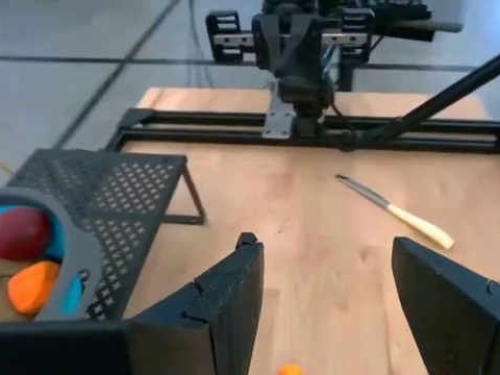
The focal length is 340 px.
Relative to the end effector, the red ball @ (18, 230) falls on the left.
To be level with the red ball @ (18, 230), the gripper must still advance 14.8 cm.
